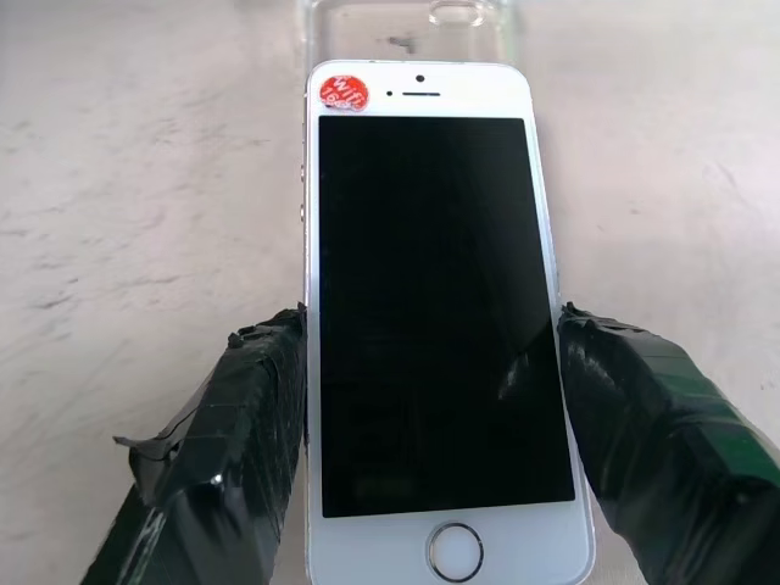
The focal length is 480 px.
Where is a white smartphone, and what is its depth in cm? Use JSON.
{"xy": [433, 306], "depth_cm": 10.2}
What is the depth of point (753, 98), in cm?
14.0
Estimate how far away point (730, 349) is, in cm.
11.9
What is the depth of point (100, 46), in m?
0.126
